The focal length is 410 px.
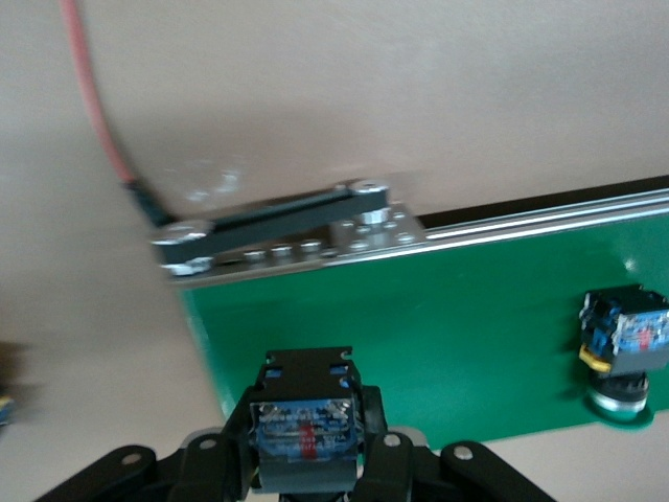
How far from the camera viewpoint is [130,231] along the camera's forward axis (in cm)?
25.8

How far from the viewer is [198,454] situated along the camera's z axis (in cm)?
11.1

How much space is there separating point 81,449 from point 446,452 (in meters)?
0.34

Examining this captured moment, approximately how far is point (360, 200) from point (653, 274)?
17.0 centimetres

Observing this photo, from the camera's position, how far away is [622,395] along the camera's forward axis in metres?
0.24

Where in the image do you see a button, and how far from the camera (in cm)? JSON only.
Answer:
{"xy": [305, 430], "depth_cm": 12.5}

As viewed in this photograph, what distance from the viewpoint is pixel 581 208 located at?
22.1 centimetres

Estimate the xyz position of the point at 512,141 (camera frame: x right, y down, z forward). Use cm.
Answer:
(11.1, -7.2, 25.6)

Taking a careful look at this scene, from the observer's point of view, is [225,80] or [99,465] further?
[225,80]

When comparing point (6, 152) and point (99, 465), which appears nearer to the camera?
point (99, 465)

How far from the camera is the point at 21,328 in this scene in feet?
0.92

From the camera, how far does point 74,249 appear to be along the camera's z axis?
25.9 centimetres

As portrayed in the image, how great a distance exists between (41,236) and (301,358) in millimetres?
209

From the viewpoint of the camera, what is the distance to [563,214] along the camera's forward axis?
218 mm

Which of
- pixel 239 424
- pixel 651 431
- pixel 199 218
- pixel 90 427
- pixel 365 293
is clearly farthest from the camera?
pixel 651 431

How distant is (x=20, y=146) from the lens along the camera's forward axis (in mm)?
231

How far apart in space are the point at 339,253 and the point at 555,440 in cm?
32.0

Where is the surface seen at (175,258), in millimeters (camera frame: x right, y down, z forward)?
(-80, 2, 198)
